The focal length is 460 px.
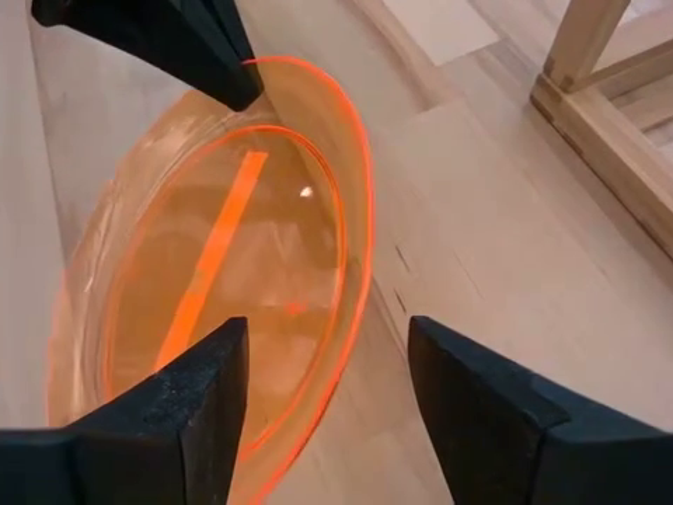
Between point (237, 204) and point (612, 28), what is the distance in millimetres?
169

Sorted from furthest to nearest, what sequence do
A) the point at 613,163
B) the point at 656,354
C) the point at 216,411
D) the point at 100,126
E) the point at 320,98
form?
the point at 100,126 > the point at 613,163 > the point at 656,354 > the point at 320,98 > the point at 216,411

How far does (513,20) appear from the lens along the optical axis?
0.274 m

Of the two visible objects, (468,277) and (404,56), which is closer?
(468,277)

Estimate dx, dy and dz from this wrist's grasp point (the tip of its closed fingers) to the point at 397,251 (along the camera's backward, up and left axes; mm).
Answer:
(-105, 20, -28)

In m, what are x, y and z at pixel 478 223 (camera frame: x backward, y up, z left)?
(-0.218, 0.013, -0.066)

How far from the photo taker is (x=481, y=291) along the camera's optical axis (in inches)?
8.00

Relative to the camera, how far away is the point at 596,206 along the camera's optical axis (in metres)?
0.218

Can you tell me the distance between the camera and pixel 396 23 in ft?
0.925

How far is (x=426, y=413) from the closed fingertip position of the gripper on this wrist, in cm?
2.7

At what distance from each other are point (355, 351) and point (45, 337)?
5.88 inches

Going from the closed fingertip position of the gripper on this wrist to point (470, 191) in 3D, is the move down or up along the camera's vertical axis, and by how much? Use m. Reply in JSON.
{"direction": "up", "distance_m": 0.049}

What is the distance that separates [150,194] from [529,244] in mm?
164

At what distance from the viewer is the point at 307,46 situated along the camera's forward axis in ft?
0.918

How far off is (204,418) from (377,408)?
0.428ft

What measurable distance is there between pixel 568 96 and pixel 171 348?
0.685 feet

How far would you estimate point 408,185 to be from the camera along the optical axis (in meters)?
0.230

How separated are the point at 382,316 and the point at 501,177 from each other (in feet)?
0.301

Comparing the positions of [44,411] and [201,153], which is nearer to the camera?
[201,153]

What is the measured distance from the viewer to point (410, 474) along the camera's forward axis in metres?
0.173

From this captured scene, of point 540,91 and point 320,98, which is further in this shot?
point 540,91

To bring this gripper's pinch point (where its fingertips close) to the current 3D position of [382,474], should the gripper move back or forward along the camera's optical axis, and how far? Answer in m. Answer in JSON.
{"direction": "forward", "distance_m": 0.064}

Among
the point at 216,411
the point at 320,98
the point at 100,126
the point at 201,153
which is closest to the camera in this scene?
the point at 216,411

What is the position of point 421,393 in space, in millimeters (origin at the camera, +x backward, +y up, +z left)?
(-99, -30, -18)

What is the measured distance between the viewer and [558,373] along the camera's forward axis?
0.186 m

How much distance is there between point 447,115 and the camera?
247 millimetres

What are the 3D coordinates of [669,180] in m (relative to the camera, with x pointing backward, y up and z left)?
(-0.200, 0.030, -0.137)
